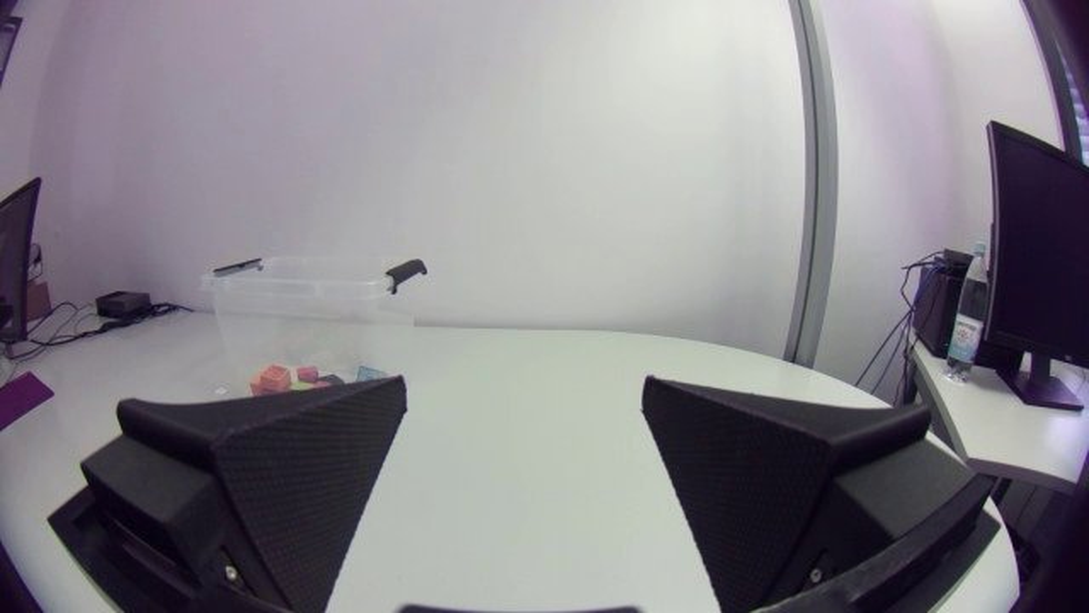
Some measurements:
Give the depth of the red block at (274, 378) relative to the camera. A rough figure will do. 16 in
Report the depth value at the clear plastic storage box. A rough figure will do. 15 in
